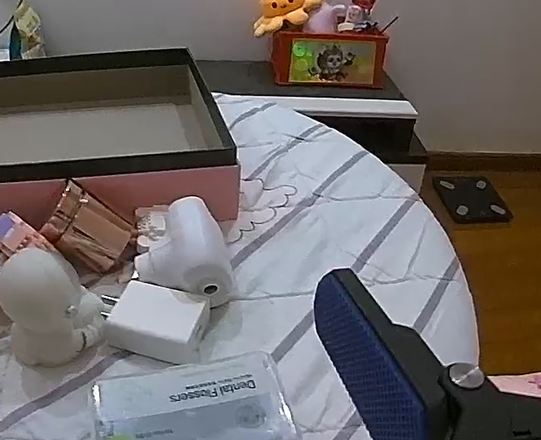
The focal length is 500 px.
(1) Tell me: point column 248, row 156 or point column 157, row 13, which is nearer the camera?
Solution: point column 248, row 156
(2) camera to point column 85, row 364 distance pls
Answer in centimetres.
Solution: 25.8cm
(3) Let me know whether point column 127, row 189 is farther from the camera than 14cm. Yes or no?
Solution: yes
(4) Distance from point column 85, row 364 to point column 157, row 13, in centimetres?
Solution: 140.7cm
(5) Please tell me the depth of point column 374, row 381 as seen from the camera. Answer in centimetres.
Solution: 9.3cm
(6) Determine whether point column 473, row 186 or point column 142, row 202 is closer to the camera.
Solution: point column 142, row 202
